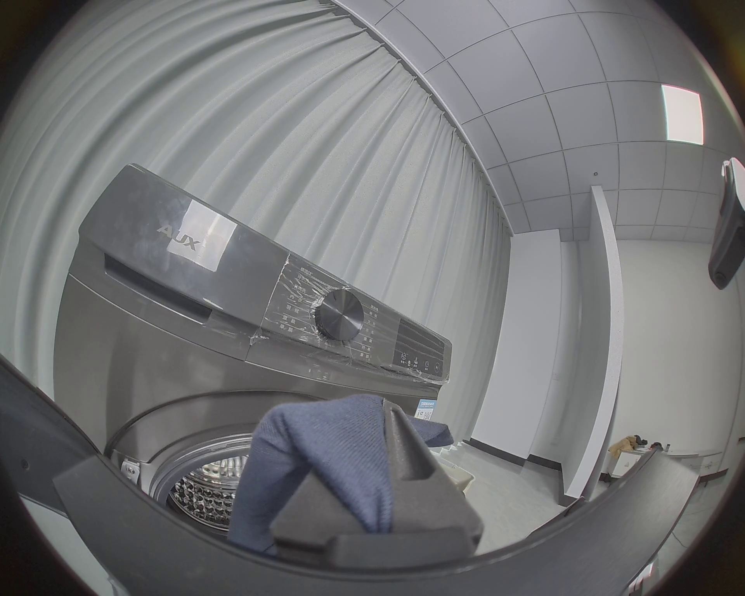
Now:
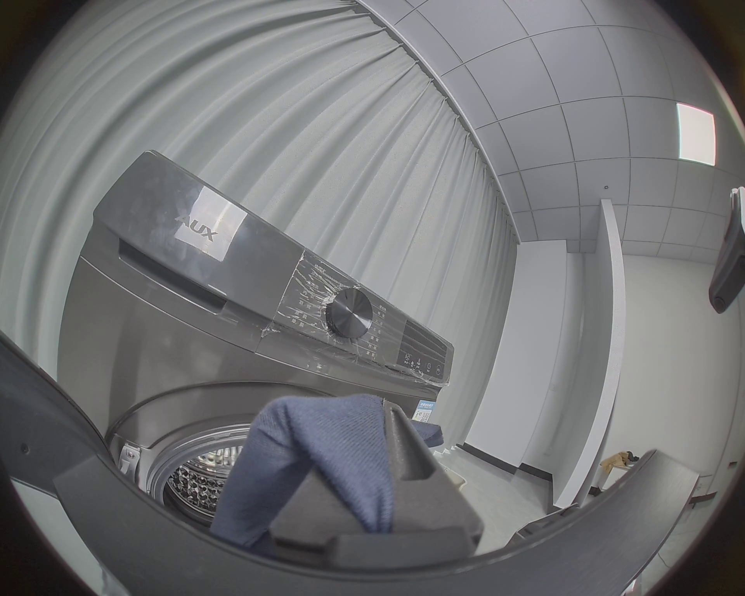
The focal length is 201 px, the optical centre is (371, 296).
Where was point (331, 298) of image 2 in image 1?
[320, 300]
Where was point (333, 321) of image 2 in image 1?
[323, 324]
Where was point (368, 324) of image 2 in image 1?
[359, 325]
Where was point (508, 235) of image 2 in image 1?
[500, 228]
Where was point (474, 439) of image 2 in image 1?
[480, 434]
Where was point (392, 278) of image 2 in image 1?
[387, 278]
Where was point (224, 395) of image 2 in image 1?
[217, 406]
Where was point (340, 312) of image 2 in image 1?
[330, 315]
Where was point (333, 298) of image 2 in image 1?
[321, 301]
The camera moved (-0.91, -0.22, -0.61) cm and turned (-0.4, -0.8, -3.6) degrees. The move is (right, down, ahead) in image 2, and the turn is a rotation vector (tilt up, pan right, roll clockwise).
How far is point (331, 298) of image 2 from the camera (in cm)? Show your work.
In image 1: (320, 300)
Lens distortion: small
With the camera's turn undone = (320, 300) rotated by (0.4, 0.8, 3.6) degrees = (323, 295)
Shift in x = 323 - 331 = -8 px, too small to triangulate
Depth ~ 23.0 cm
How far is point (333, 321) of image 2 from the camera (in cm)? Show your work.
In image 1: (323, 324)
Lens distortion: small
With the camera's turn undone = (323, 324) rotated by (0.4, 0.8, 3.6) degrees = (324, 320)
Shift in x = 324 - 333 = -9 px, too small to triangulate
Depth ~ 21.8 cm
